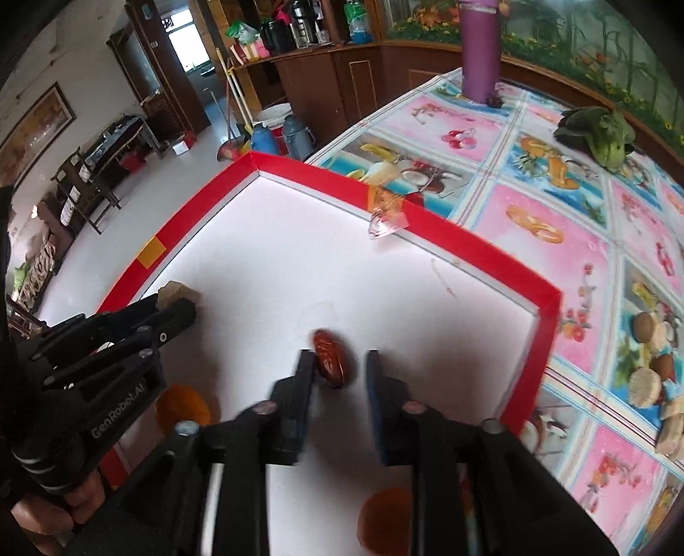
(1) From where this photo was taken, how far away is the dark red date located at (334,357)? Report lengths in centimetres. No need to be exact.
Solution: ~12 centimeters
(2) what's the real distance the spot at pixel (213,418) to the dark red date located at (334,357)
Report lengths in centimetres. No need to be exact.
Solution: ~8 centimeters
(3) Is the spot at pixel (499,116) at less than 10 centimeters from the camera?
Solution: No
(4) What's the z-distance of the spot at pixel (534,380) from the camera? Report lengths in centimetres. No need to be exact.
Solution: ~9 centimeters
